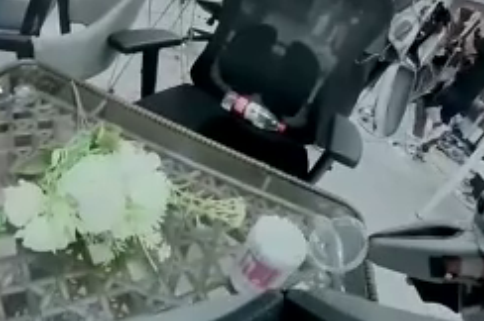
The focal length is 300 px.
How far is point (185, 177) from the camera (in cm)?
39.2
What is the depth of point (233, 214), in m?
0.320
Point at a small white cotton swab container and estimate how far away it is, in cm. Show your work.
Location: (268, 256)
Edges: (242, 245), (297, 273)
Size in the image = sqrt((297 - 242)^2 + (273 - 245)^2) = 62 px
Real size ≈ 5.5 cm
Distance = focal length * real size / size in the image = 300 * 5.5 / 62 = 26.6 cm
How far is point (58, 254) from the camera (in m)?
0.232
